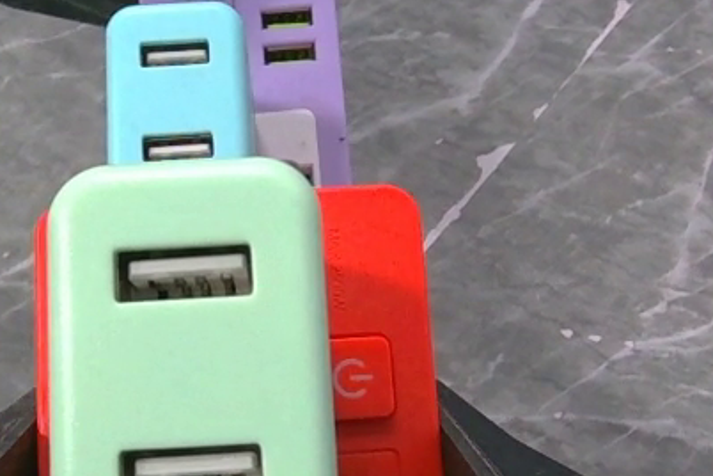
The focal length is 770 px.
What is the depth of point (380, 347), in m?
0.116
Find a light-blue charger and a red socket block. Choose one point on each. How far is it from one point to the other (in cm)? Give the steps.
Light-blue charger: pixel (176, 96), depth ~ 13.7 cm
Red socket block: pixel (382, 373), depth ~ 11.5 cm
Gap across the image ~ 5.8 cm
Depth gap = 13.7 - 11.5 = 2.2 cm
Straight-line distance = sqrt(gap across the image**2 + depth gap**2) = sqrt(5.8**2 + 2.2**2) = 6.2 cm
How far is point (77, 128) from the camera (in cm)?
39.7
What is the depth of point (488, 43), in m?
0.392
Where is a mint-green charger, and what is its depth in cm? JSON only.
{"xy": [192, 391], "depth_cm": 9.5}
